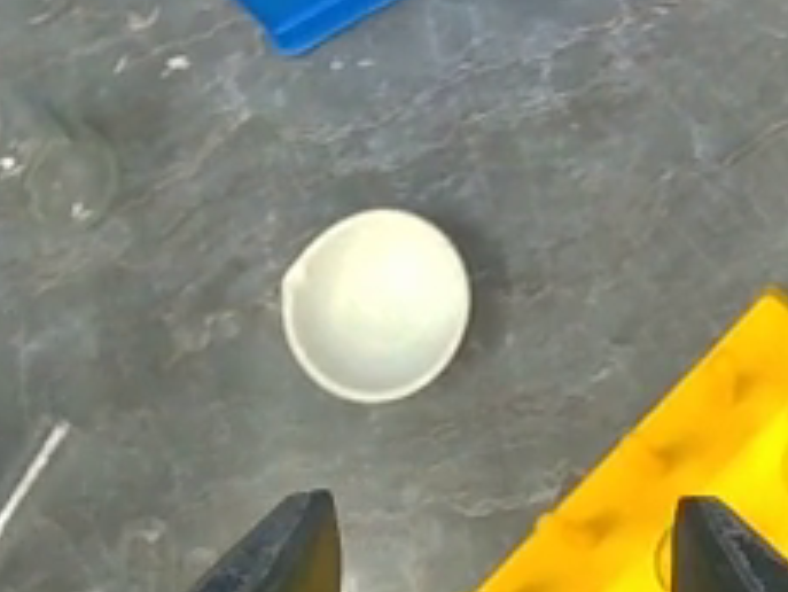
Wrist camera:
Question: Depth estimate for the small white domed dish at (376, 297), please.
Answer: 464 millimetres.

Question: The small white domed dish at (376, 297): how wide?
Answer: 65 millimetres.

